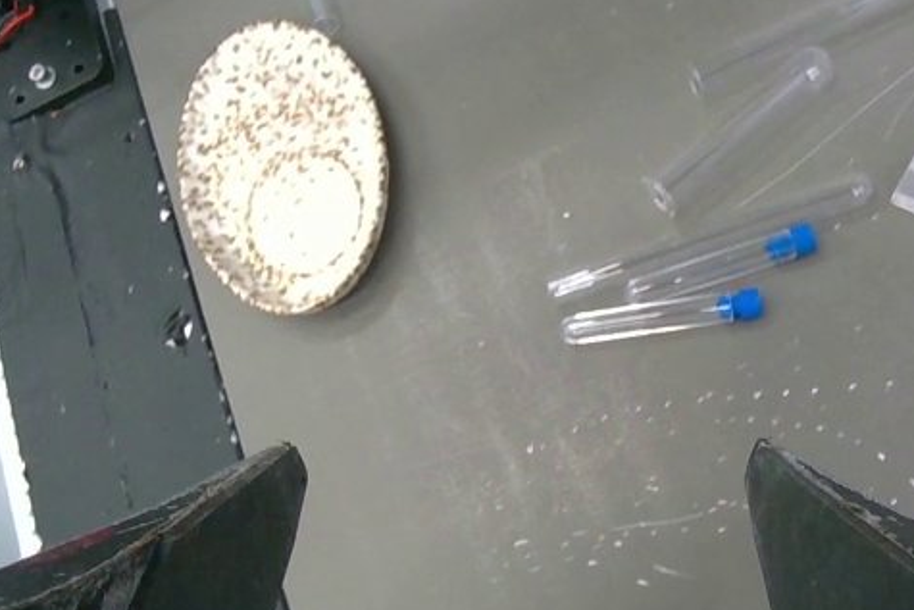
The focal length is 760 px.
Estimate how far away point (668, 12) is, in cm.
36.8
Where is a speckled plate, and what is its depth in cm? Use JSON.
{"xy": [283, 160], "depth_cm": 39.0}
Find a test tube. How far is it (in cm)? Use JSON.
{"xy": [699, 176], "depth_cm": 34.9}
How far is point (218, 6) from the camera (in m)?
0.42
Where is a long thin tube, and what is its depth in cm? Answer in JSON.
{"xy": [839, 195], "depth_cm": 33.3}
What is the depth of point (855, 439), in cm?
31.3
